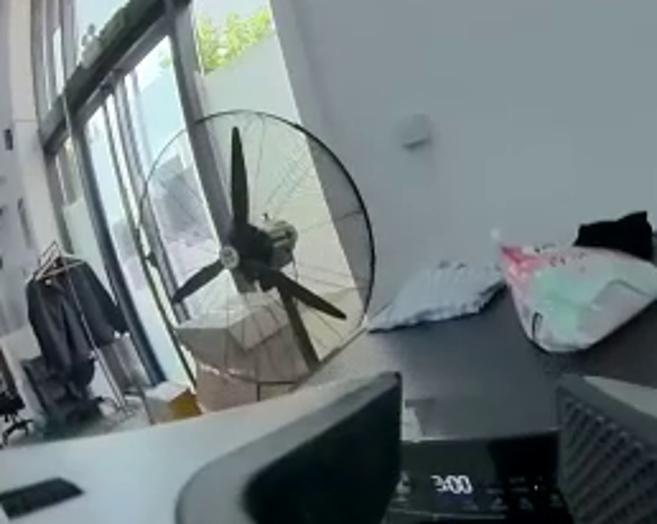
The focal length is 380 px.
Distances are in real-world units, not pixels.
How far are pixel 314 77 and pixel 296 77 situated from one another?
7.5cm

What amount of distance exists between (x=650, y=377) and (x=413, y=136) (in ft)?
3.474

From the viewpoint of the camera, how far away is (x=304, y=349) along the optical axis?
4.684ft

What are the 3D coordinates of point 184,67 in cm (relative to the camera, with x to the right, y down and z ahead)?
(-92.5, -111.3, 222.6)

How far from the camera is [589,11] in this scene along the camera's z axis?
736 mm

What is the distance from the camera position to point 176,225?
2734 mm

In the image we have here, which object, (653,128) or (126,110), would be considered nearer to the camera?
(653,128)

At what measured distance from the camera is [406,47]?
1099mm

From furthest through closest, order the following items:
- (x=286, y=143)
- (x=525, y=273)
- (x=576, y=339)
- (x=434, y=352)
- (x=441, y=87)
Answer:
(x=286, y=143)
(x=441, y=87)
(x=434, y=352)
(x=525, y=273)
(x=576, y=339)

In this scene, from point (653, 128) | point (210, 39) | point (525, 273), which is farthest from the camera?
point (210, 39)

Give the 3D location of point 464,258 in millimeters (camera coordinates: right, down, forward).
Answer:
(441, -5, 1221)

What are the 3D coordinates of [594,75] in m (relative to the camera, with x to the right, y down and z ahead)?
(0.698, -0.512, 0.791)

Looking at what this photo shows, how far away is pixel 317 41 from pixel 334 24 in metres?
0.096

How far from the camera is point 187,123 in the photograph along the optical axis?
7.721ft

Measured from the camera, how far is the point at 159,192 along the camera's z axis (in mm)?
2727

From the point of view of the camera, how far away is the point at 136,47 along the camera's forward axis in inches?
101.82

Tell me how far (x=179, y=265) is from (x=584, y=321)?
9.417ft

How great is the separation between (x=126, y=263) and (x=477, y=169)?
334.8 centimetres

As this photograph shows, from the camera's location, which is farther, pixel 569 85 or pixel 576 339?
pixel 569 85

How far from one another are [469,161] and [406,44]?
43.8 cm

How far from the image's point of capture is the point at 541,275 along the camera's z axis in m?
0.433

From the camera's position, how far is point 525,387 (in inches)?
14.42

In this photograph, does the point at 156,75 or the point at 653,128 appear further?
the point at 156,75
